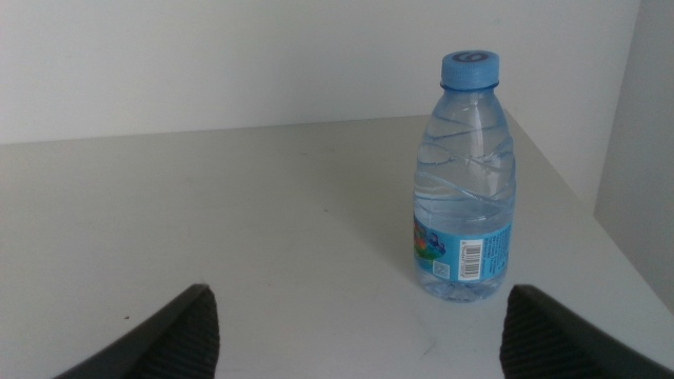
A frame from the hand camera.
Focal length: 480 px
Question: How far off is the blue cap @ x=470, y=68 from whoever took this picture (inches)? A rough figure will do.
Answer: 10 inches

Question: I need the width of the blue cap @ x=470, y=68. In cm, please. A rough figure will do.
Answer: 3 centimetres

